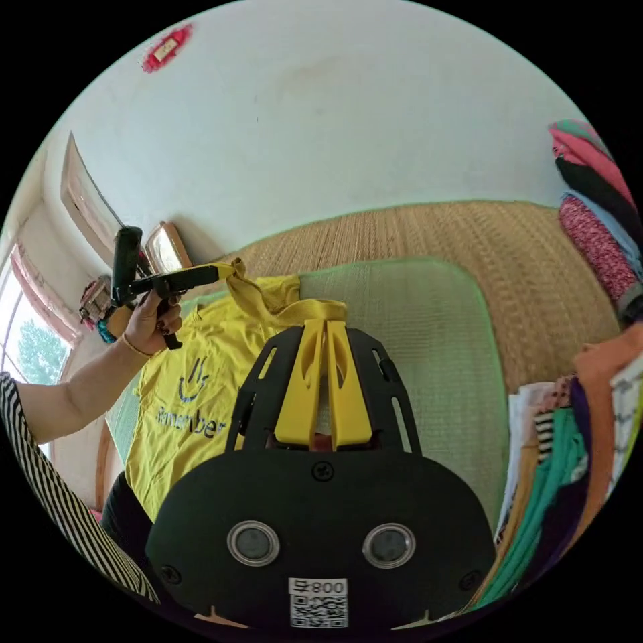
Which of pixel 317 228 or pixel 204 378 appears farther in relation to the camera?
pixel 317 228

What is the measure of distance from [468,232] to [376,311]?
293 millimetres

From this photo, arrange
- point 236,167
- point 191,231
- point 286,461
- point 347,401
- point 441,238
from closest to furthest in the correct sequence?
point 286,461 < point 347,401 < point 441,238 < point 236,167 < point 191,231

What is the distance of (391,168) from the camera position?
36.2 centimetres

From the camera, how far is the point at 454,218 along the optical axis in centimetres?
34.1

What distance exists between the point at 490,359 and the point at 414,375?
10.2 centimetres

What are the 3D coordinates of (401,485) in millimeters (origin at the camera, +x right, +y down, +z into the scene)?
(22, 45, 40)

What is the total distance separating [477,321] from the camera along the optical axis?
0.675ft

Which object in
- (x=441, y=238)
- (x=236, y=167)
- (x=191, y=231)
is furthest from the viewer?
(x=191, y=231)

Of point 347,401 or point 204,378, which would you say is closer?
point 347,401

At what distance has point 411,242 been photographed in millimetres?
342

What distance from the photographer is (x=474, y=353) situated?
0.187 meters

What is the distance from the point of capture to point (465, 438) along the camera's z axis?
0.469 ft

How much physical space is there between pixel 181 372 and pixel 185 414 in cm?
13.0

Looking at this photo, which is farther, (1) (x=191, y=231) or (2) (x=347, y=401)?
(1) (x=191, y=231)

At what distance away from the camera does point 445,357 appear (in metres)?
0.201

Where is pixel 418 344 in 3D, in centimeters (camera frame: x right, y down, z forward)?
(12.3, 2.3, 22.4)

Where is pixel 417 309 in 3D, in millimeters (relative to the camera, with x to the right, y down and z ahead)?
(137, -26, 253)

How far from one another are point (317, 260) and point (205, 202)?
20.32 inches

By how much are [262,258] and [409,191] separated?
46.9 cm

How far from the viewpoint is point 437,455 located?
0.146 meters

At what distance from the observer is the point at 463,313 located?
0.221 metres

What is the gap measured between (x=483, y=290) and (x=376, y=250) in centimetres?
22.1
